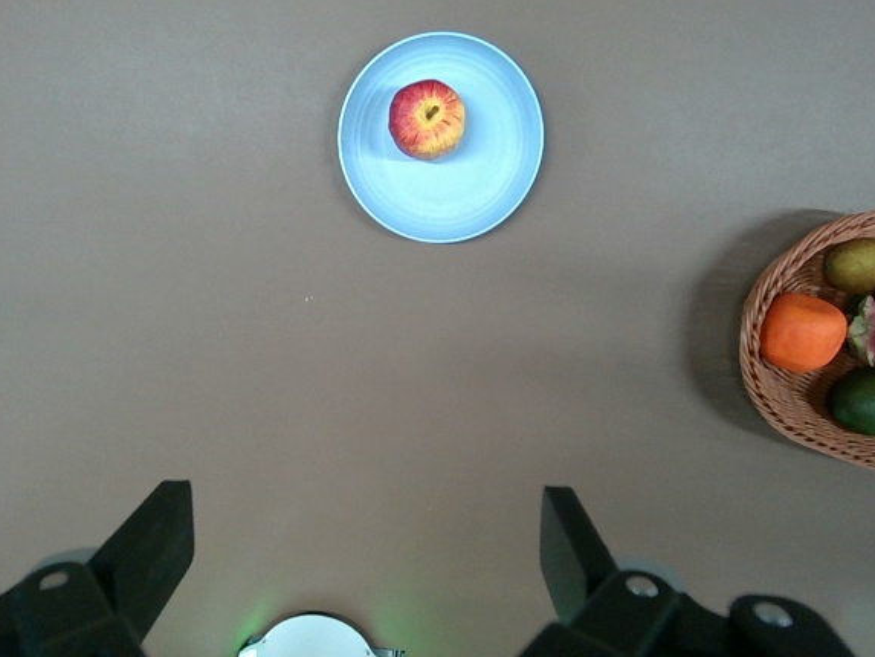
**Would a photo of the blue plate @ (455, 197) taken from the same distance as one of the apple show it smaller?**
no

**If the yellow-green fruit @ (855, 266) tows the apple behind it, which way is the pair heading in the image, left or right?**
right

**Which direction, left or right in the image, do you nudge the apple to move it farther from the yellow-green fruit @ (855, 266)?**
left

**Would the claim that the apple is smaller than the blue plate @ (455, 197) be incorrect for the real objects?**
no

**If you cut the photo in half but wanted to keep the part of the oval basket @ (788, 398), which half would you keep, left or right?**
right

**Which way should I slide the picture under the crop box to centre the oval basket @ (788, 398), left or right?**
left

